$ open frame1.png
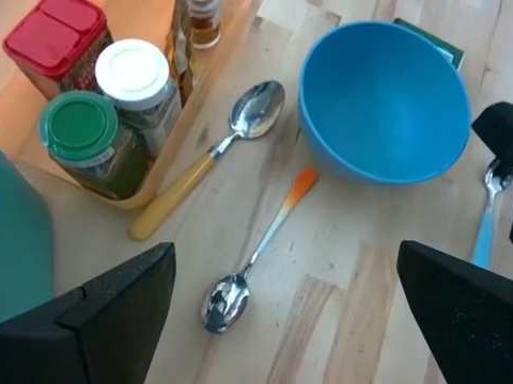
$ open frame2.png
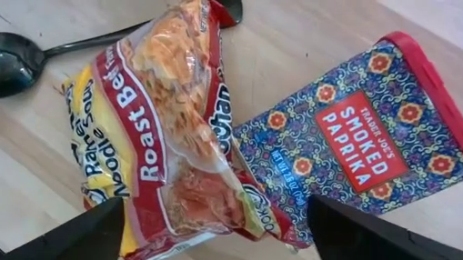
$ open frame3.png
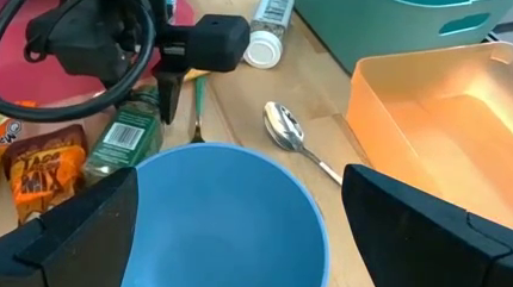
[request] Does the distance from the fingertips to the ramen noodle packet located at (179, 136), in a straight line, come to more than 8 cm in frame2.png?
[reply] No.
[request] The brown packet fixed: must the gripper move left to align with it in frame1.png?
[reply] Yes.
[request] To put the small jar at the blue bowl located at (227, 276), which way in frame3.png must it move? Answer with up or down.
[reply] down
